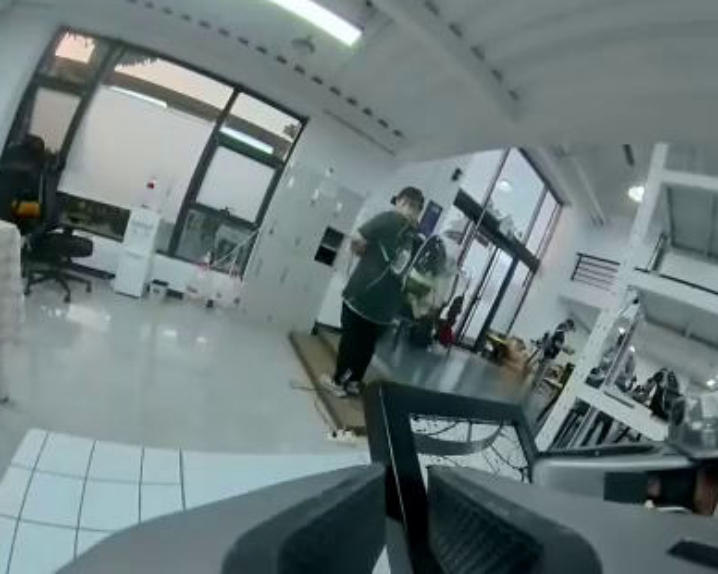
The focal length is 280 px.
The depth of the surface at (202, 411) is 150 cm.
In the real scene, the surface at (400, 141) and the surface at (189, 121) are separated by 263 cm, point to point.
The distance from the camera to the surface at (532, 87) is 174 cm.
